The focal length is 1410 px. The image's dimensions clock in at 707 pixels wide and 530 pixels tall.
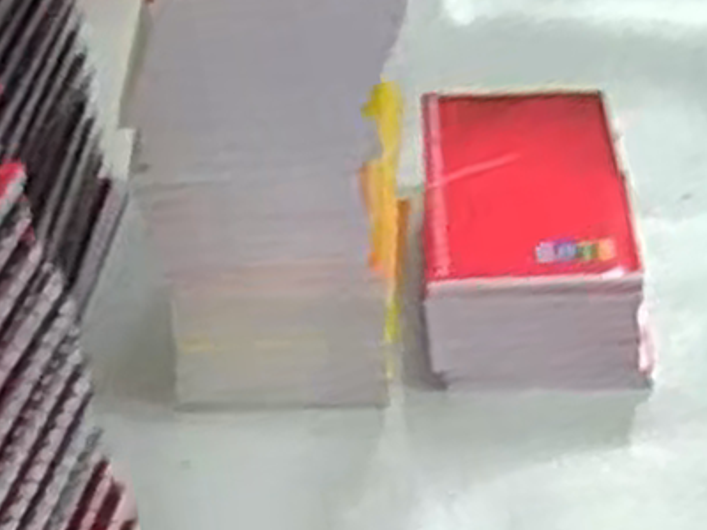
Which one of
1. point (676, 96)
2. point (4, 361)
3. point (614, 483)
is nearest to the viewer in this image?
point (4, 361)

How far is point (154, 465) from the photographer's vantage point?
518 millimetres

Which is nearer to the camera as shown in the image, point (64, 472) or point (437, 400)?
point (64, 472)

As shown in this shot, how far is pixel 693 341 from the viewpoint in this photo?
55.5 centimetres

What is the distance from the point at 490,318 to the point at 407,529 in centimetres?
8.7

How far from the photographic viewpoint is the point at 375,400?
1.791ft

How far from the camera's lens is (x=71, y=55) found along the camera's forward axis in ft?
1.612

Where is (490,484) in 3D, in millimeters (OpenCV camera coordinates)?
(50, 80, 512)

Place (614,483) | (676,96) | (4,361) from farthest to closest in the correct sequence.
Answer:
1. (676,96)
2. (614,483)
3. (4,361)

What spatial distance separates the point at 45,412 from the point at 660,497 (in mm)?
238

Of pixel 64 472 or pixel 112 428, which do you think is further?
pixel 112 428

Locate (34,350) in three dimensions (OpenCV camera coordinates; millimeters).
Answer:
(-80, 22, 358)

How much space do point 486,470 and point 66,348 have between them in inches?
7.78

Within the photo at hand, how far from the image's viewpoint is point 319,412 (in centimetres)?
54.4

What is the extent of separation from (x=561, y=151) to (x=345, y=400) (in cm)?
14.0

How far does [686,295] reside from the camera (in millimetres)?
577

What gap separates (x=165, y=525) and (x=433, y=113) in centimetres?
21.7

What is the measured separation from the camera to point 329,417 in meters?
0.542

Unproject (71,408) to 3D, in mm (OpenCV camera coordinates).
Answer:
(-75, 39, 378)

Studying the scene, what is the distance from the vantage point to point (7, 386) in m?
0.345

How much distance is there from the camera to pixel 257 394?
54.4 cm

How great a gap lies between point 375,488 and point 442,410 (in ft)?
0.152

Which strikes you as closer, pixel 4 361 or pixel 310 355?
pixel 4 361
